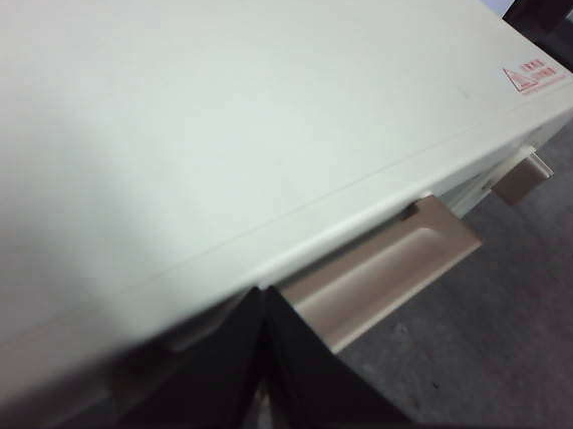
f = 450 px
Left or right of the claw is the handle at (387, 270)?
Right.
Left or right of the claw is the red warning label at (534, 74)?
Right.
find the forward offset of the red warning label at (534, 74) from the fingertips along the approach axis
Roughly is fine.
Around 13 cm.
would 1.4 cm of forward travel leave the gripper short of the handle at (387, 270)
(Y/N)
Y.
